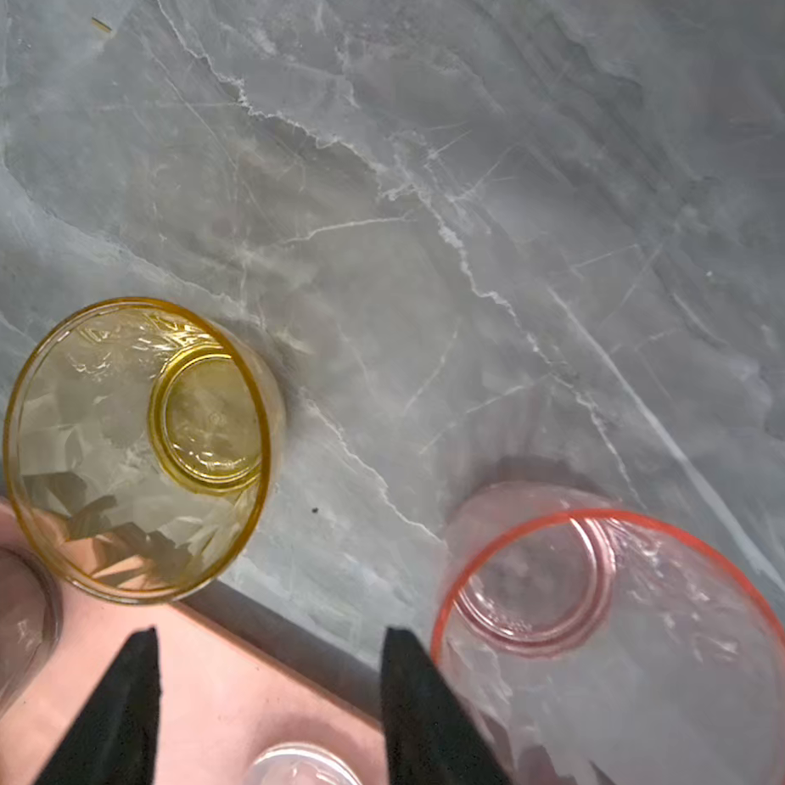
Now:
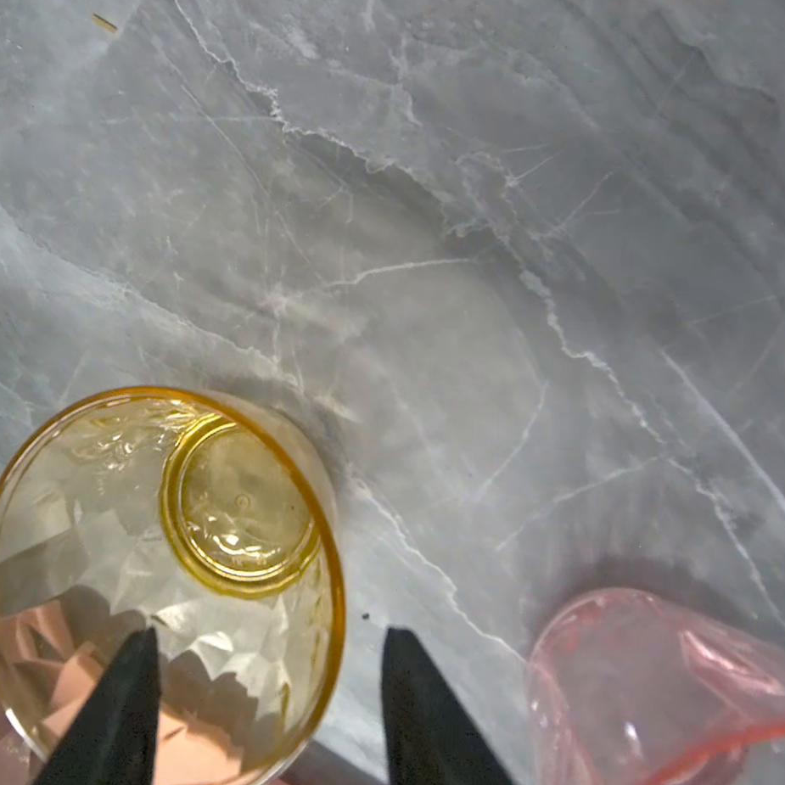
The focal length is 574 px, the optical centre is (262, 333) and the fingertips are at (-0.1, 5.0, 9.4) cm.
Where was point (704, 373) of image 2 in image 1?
[584, 307]
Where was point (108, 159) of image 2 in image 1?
[104, 139]
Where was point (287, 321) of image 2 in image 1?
[251, 271]
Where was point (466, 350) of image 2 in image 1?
[396, 292]
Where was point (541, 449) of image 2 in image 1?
[454, 371]
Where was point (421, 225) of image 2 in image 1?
[360, 191]
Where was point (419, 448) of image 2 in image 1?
[358, 373]
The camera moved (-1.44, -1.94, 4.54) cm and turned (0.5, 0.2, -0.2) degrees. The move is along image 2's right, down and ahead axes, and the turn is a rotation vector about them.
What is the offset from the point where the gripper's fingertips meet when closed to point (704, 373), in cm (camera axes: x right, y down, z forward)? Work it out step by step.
Match in image 1: (584, 307)
Lens distortion: small
Without the rotation = (584, 307) rotated by (-0.5, -0.2, 0.2) degrees = (581, 313)
Disparity in x = 581 - 704 = -123 px
Pixels from centre = 581 - 262 = 319 px
Depth = (focal length * move right - pixels from centre * move ahead) / disparity = (574 * (-1.44) - 319 * 4.54) / (-123) = (-826.56 - 1448.26) / (-123) = -2274.82 / (-123) = 18.5 cm
Right of the camera = (x - centre x) * depth / focal length = (704 - 262) * 18.5 / 574 = 14.2 cm
Down from the camera = (y - centre y) * depth / focal length = (373 - 333) * 18.5 / 574 = 1.3 cm
Offset = (right, down, depth) - fingertips = (14.2, 1.3, 18.5) - (-0.1, 5.0, 9.4) = (14.3, -3.7, 9.1) cm
Would closing now pinch that exact spot? no
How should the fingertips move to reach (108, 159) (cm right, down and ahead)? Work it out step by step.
Match in image 1: (104, 139)
Lens distortion: small, but non-square pixels can throw off triangulation
Estimated depth ~ 22.8 cm
Right of the camera ~ -6.2 cm
Down from the camera ~ -6.5 cm
Offset = (right, down, depth) - fingertips = (-6.2, -6.5, 22.8) - (-0.1, 5.0, 9.4) = (-6.1, -11.5, 13.4) cm
Would closing now pinch that exact spot? no
